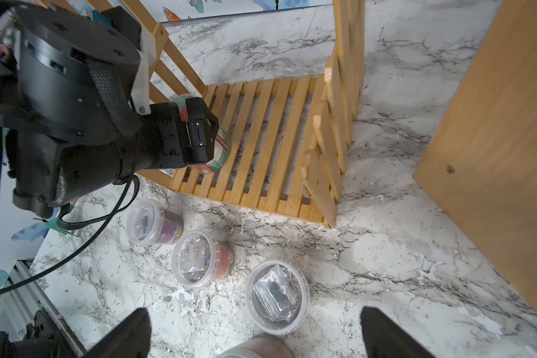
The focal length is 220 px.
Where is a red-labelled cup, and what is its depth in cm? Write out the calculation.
Pixel: (203, 256)
Edge pixels: (191, 230), (210, 281)
Size in pixels = √((210 − 191)² + (281 − 230)²) = 54 px
Physical size ≈ 6.7 cm
Distance from the camera = focal length × physical size / size in pixels = 220 × 6.7 / 54 = 27.3 cm
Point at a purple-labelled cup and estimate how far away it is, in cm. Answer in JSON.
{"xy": [154, 223], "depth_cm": 33.3}
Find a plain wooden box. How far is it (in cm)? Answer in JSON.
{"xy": [497, 137], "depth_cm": 13.8}
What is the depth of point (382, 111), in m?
0.30
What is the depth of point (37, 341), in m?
0.41
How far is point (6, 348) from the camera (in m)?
0.36
